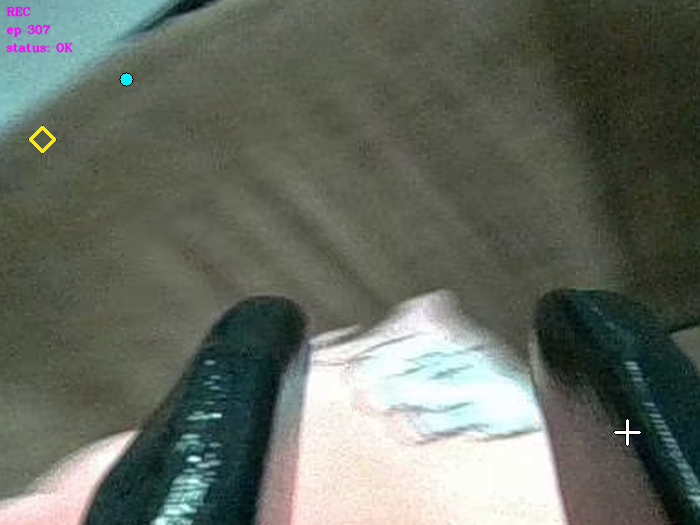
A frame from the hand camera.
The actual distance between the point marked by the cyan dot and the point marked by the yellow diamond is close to 6.8 centimetres.
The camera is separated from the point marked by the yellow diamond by 44.7 centimetres.
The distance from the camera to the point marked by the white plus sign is 6.8 centimetres.
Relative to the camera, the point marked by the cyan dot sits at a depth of 48.0 centimetres.
